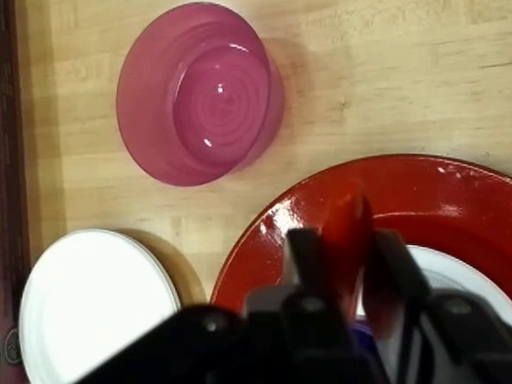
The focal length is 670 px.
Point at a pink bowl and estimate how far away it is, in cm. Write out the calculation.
Position in the image: (201, 91)
Edge pixels: (156, 18), (232, 170)
Size in pixels = sqrt((232 - 156)^2 + (170 - 18)^2) = 170 px
Real size: about 11.2 cm
Distance = focal length * real size / size in pixels = 670 * 11.2 / 170 = 44.1 cm
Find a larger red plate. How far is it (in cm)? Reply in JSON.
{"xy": [461, 210], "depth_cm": 37.2}
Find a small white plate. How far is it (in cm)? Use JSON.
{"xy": [100, 297], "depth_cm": 51.7}
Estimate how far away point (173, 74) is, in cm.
46.6
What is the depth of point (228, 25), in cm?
44.7
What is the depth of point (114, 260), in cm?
50.5
